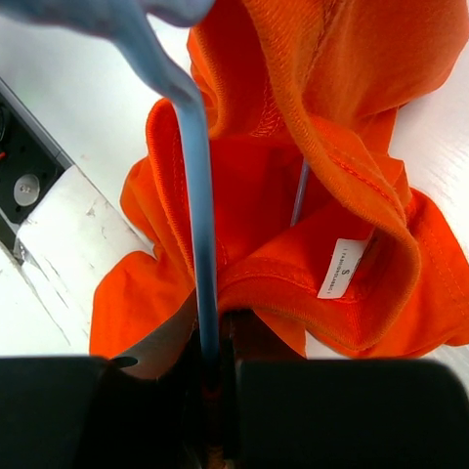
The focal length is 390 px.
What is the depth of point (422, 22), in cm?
16.1
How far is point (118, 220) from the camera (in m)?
0.320
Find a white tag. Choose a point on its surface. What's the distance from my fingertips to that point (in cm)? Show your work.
Where the fingertips would meet: pixel (220, 287), depth ≈ 14.9 cm
White tag: pixel (350, 249), depth ≈ 14.1 cm
Forward = object depth - fingertip depth = 14.1 - 14.9 = -0.8 cm
Right of the fingertips ≈ 4.8 cm
Down from the fingertips ≈ -1.5 cm
Straight-line distance = √(forward² + right² + down²) = √((-0.8)² + 4.8² + (-1.5)²) = 5.1 cm
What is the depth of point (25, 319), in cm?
35.5
